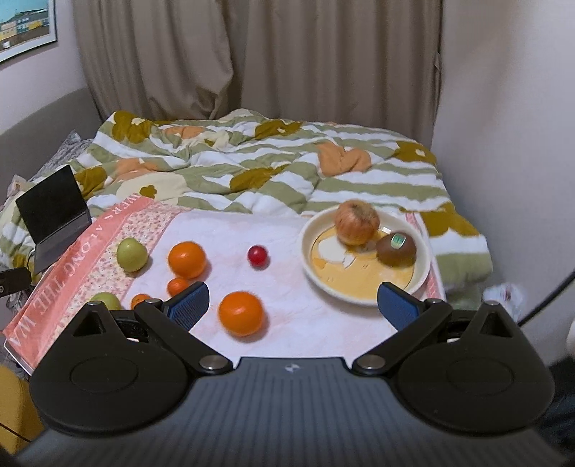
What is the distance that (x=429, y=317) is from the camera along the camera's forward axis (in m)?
0.07

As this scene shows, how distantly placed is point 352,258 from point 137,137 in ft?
3.67

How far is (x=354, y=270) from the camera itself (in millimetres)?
386

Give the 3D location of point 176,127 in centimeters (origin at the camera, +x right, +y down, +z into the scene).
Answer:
(-54.1, -44.2, 114.1)

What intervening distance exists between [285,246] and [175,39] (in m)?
1.38

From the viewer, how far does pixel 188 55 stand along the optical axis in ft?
3.78

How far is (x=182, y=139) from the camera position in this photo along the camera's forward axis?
3.735 ft

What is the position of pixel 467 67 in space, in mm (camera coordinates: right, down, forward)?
(741, -643, 807)

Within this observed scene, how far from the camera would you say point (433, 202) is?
78.7cm

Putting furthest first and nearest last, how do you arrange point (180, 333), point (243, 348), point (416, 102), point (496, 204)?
point (416, 102) > point (496, 204) > point (243, 348) > point (180, 333)

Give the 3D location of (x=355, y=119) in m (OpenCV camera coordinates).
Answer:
(0.372, -0.585, 1.439)

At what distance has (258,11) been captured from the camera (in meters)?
1.06

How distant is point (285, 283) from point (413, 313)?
29.3 centimetres

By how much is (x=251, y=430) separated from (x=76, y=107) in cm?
190.6

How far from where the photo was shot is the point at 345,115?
1.43 metres

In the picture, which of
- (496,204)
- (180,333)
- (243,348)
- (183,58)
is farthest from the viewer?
(183,58)

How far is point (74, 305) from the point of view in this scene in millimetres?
321

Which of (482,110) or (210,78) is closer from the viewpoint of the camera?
(482,110)

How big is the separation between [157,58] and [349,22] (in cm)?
105.3

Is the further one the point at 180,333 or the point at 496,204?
the point at 496,204

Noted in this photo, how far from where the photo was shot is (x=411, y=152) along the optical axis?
42.11 inches

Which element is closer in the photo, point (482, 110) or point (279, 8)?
point (482, 110)

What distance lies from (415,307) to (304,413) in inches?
2.71
